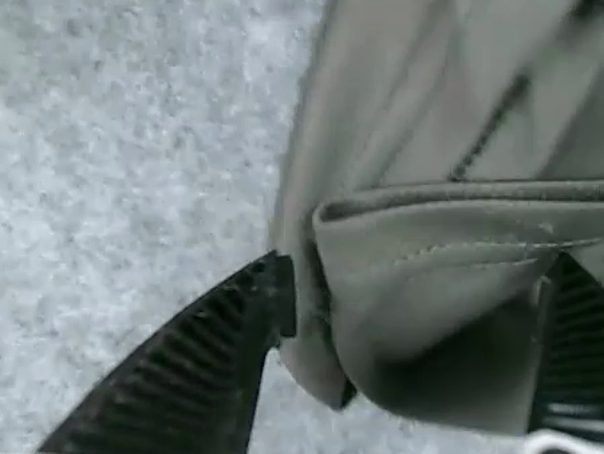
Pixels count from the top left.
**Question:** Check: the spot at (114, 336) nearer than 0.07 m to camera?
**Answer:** nope

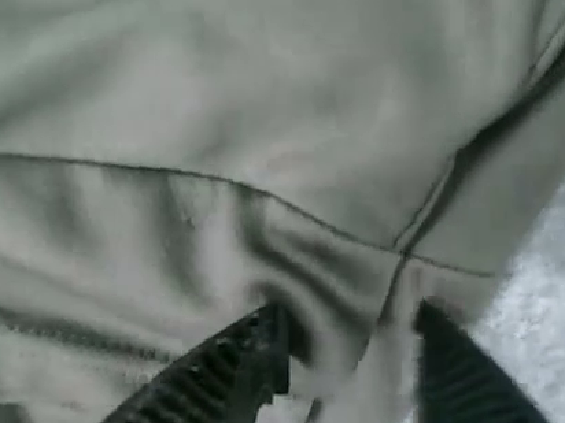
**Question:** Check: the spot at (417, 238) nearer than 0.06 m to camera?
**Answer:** nope

